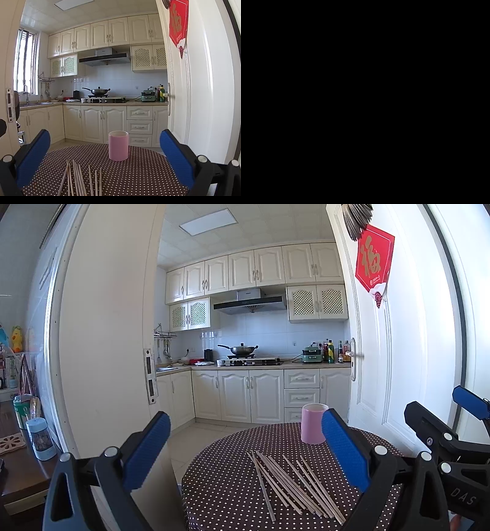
* **the pink cup at (118, 146) depth estimate:** 19.2 inches.
* **farther from lens, the surface at (101, 74) or the dotted table at (138, 190):** The surface at (101, 74).
* **distance camera to the surface at (91, 15):** 78.9 inches.
